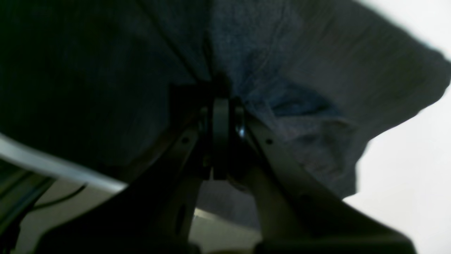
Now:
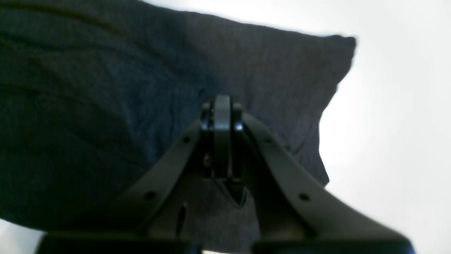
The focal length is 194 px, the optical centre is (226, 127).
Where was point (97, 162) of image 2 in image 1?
[212, 42]
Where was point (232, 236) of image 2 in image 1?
[322, 170]
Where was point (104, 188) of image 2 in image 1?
[211, 78]
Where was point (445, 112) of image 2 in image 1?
out of view
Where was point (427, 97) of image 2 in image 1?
out of view
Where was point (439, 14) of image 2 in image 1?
out of view
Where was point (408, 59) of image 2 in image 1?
out of view
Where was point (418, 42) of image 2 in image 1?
out of view
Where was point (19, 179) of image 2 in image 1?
[111, 36]
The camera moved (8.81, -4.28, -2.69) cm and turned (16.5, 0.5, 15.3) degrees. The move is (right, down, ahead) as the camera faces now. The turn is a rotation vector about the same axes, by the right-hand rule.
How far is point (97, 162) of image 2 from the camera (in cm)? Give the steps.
In image 1: (212, 42)
Lens distortion: small
Corrected for the turn = (212, 42) rotated by (-16.5, -0.5, -15.3) degrees = (198, 108)
Shift in x = 198 - 97 = 101 px
Pixels from centre = 198 - 226 = -28 px
Depth = (focal length * move right - pixels from centre * move ahead) / shift = (194 * 8.81 - (-28) * (-2.69)) / 101 = (1709.14 - 75.32) / 101 = 1633.82 / 101 = 16.2 cm
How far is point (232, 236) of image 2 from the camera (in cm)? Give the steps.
In image 1: (322, 170)
Lens distortion: small
Corrected for the turn = (322, 170) rotated by (-16.5, -0.5, -15.3) degrees = (345, 203)
Shift in x = 345 - 232 = 113 px
Pixels from centre = 345 - 226 = 119 px
Depth = (focal length * move right - pixels from centre * move ahead) / shift = (194 * 8.81 - 119 * (-2.69)) / 113 = (1709.14 - (-320.11)) / 113 = 2029.25 / 113 = 18.0 cm
